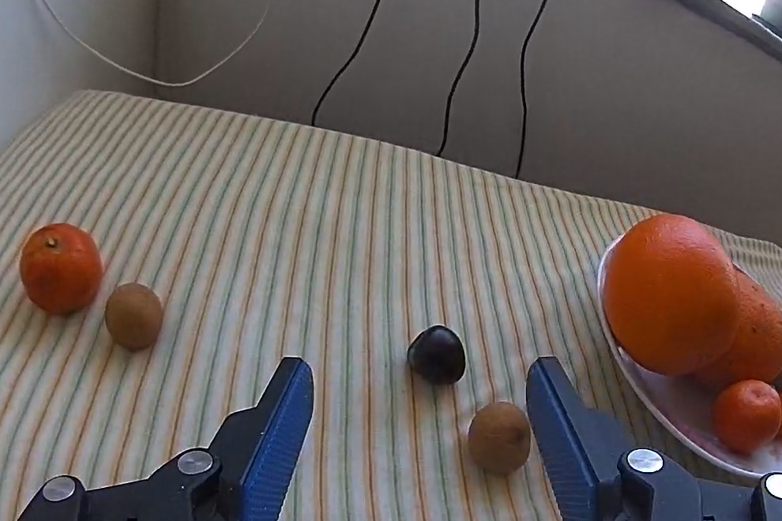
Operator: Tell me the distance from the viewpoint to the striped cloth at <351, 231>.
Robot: 257 mm.
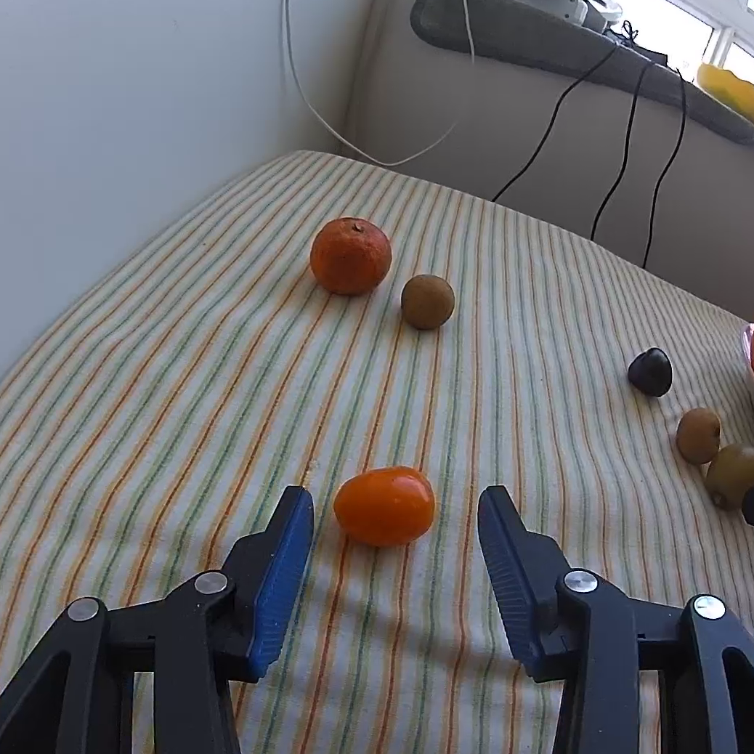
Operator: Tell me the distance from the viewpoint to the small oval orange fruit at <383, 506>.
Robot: 119 mm.
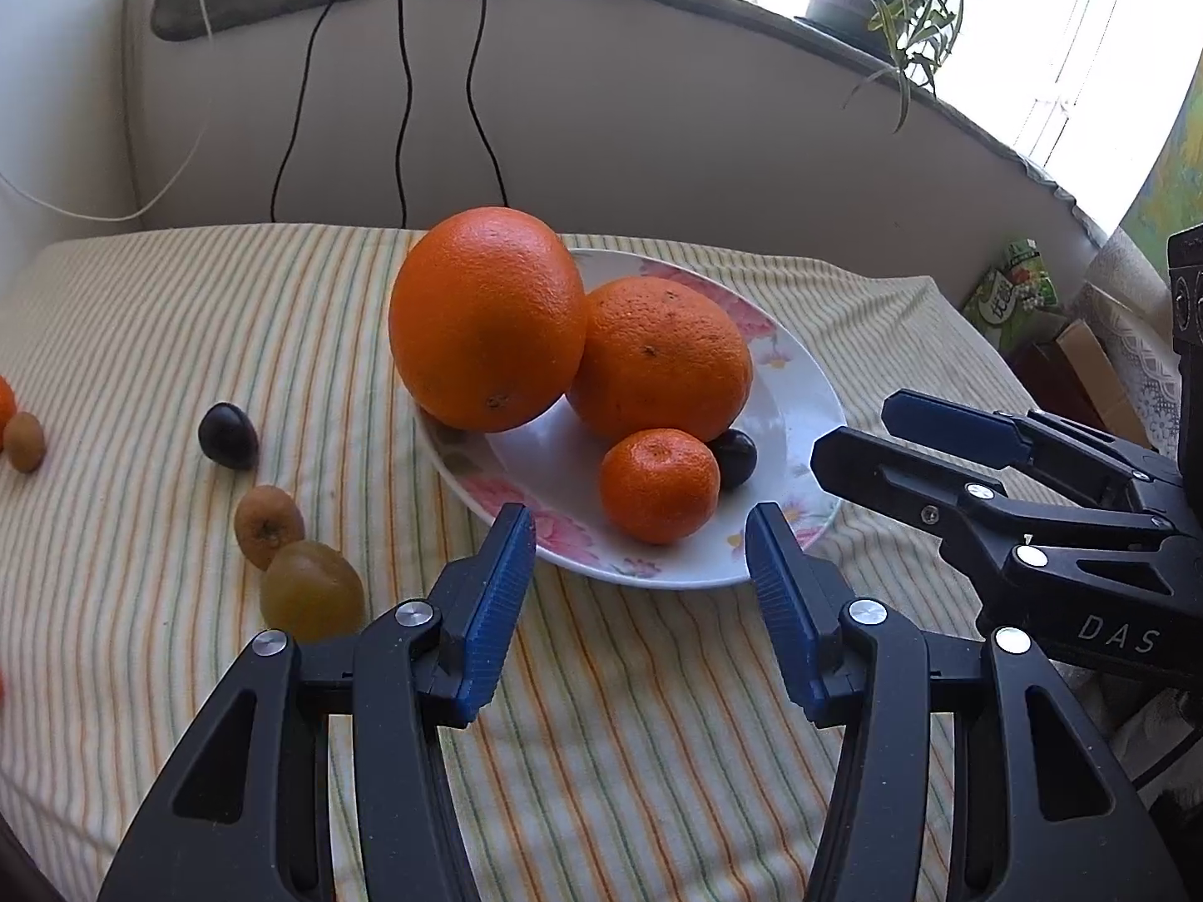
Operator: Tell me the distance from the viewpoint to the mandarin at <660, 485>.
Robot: 146 mm.
